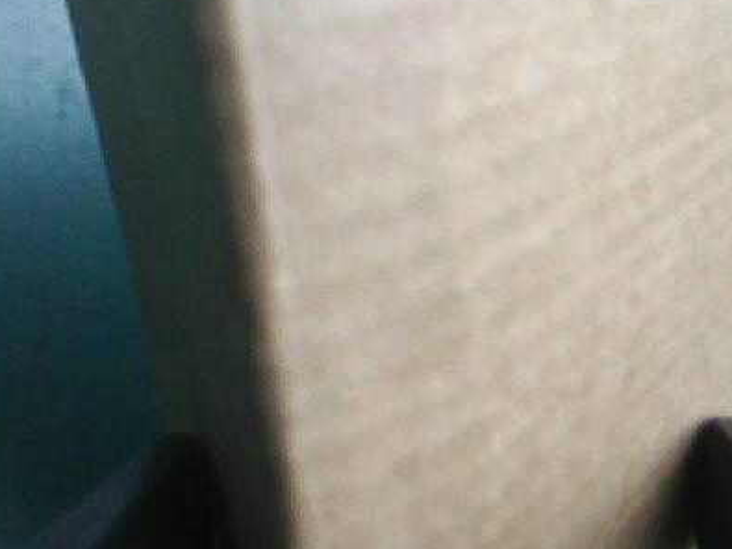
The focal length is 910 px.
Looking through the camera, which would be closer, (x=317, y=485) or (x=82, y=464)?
(x=317, y=485)

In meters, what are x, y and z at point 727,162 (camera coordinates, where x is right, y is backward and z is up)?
(0.043, -0.107, 0.013)

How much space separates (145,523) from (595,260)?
0.054 m

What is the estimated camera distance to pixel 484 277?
80 mm

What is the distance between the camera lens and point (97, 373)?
27.1cm

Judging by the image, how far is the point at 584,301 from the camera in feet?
0.298

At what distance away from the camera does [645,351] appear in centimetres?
10.2

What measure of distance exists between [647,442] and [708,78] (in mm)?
43

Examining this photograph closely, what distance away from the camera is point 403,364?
0.252 feet

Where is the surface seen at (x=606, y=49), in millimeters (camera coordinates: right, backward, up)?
(22, -84, 21)

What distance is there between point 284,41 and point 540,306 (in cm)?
3.7

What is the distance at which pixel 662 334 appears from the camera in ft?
0.340

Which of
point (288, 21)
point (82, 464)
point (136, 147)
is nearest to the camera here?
point (288, 21)

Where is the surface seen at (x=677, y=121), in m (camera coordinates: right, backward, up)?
(0.033, -0.096, 0.016)

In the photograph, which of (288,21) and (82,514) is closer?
(288,21)

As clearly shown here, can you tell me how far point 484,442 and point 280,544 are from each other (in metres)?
0.020

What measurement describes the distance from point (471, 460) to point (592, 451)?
20mm

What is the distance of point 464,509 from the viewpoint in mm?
86

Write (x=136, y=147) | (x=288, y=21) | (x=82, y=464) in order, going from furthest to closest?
(x=82, y=464)
(x=136, y=147)
(x=288, y=21)

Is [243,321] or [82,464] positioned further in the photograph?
[82,464]

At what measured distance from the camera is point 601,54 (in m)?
0.083

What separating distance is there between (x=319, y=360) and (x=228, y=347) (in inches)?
0.45

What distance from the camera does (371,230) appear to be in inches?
2.80
